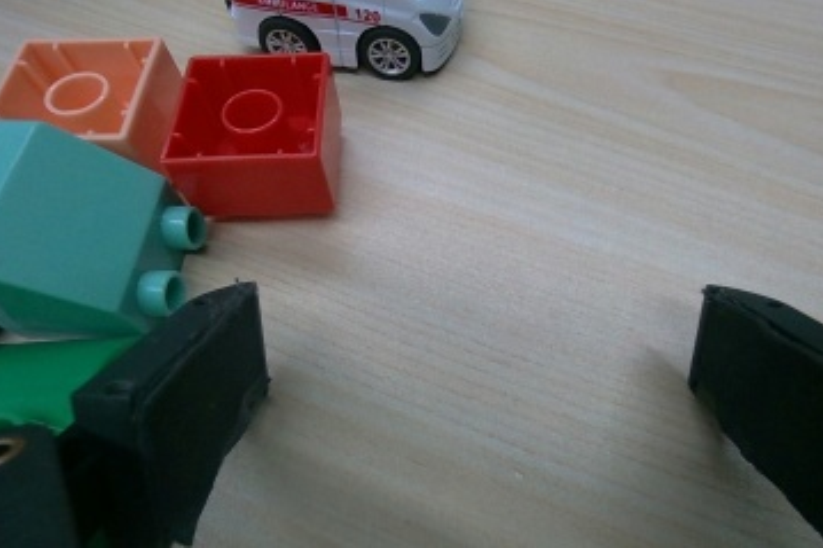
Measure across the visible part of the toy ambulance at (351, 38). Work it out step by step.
True size ≈ 6.1 cm
Edge pixels: (241, 38), (459, 38)
Apparent size = 459 − 241 = 218 px
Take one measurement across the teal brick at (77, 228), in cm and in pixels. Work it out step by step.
True size ≈ 3.8 cm
Edge pixels: (77, 138), (77, 335)
Apparent size = 335 − 138 = 197 px
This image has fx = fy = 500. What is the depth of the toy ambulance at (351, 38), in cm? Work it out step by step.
Depth = focal length × true size / apparent size = 500 × 6.1 / 218 = 14.0 cm
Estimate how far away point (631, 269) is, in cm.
11.2
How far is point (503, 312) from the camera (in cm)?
10.7
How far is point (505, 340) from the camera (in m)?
0.104
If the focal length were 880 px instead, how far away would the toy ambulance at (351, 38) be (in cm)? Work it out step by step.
Depth = focal length × true size / apparent size = 880 × 6.1 / 218 = 24.6 cm
